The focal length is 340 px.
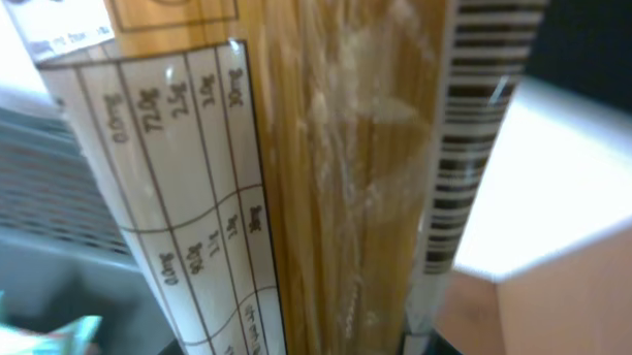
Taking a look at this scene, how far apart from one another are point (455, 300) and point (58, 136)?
0.774 meters

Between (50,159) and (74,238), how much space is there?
0.517ft

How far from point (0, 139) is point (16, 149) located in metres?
0.032

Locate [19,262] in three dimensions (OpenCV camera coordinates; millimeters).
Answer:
(-417, 120, 459)

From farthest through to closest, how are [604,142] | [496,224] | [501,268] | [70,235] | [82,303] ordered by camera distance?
1. [501,268]
2. [496,224]
3. [70,235]
4. [82,303]
5. [604,142]

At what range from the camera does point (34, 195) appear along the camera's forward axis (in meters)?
0.517

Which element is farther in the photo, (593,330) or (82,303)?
(593,330)

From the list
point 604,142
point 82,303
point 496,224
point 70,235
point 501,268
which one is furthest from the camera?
point 501,268

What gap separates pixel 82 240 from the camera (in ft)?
1.636

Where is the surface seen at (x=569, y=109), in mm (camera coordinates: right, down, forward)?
(293, -78, 388)

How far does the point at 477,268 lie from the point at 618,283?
22.0cm

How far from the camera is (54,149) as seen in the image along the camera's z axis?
55.7cm

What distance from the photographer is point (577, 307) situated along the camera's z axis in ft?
1.779

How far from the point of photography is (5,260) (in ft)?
1.497

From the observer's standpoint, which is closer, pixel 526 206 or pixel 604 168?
pixel 604 168

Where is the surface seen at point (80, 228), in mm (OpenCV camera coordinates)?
(-364, 79, 506)

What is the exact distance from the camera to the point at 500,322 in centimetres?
66.4

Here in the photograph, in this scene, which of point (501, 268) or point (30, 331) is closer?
point (30, 331)

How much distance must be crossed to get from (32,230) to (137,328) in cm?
22.0

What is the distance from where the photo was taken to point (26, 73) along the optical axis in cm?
45.1

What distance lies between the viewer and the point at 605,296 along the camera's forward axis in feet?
1.668

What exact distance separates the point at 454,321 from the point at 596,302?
21.9 cm

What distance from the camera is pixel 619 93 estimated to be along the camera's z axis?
368 mm
